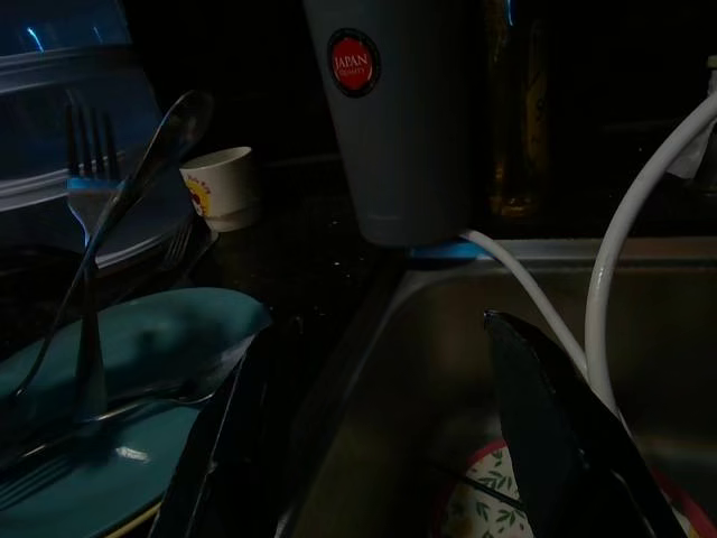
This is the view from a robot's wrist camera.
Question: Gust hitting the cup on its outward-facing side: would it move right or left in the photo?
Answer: right

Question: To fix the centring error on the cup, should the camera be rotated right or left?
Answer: left

